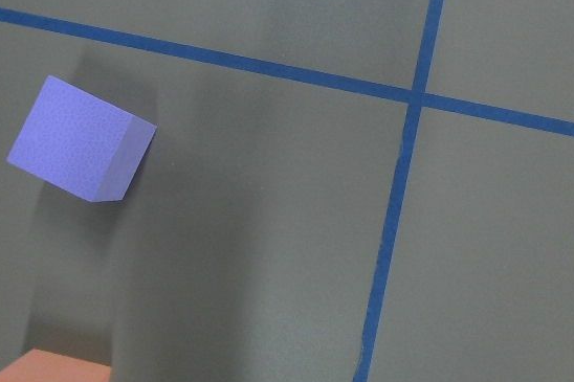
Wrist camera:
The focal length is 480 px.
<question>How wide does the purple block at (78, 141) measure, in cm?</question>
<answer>Around 8.0 centimetres</answer>
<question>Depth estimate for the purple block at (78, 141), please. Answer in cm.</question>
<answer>Around 30.3 centimetres</answer>
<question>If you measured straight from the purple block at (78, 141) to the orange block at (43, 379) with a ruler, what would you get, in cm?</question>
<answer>Around 16.0 centimetres</answer>
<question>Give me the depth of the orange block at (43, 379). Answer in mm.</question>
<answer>Around 318 millimetres</answer>
